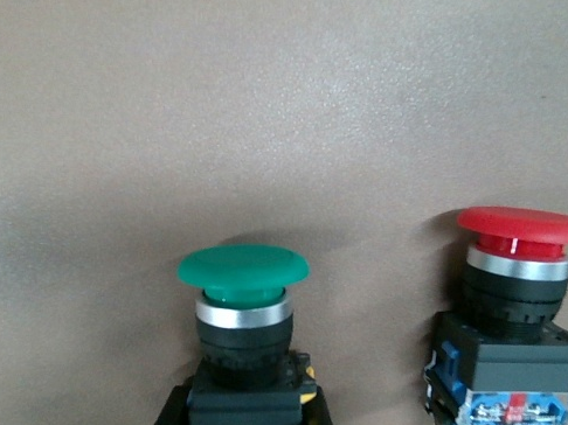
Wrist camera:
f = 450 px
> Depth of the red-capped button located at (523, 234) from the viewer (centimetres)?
I'd say 12.1 cm.
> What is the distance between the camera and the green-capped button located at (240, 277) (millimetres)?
Estimated at 121 mm.
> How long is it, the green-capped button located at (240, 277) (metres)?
Approximately 0.036 m.
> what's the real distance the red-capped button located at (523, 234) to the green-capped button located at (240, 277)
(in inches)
Just about 3.0 in.
